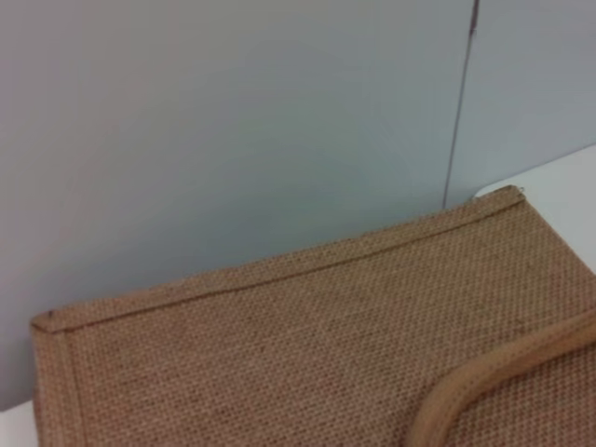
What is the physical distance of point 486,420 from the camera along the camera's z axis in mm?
228

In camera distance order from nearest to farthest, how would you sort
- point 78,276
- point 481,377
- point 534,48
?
point 481,377 < point 78,276 < point 534,48

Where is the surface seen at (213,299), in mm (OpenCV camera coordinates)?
(-36, 34, 262)

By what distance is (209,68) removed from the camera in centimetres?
25.1

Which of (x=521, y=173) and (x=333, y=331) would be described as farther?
(x=521, y=173)

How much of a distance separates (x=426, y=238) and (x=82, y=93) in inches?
7.10

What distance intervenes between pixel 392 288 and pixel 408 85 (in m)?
0.120

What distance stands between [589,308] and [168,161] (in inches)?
8.18

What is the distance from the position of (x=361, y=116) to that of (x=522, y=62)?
0.134 metres

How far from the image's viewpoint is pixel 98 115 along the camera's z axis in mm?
235

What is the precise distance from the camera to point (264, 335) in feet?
0.819

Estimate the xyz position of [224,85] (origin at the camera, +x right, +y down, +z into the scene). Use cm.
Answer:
(-3.0, -6.4, 25.9)

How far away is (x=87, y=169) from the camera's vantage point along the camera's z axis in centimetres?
24.3

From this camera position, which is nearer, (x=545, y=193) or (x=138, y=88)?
(x=138, y=88)

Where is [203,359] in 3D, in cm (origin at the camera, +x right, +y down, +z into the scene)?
(-3.7, 5.6, 23.9)

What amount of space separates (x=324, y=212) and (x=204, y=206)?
0.259 feet

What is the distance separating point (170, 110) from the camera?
251 mm

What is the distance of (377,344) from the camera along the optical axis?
0.815 ft

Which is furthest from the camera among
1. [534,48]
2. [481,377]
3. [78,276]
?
[534,48]

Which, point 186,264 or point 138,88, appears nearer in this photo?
point 138,88

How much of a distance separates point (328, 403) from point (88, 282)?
0.127 meters

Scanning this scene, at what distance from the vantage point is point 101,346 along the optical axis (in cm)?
24.2

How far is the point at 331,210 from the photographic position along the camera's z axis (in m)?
0.334
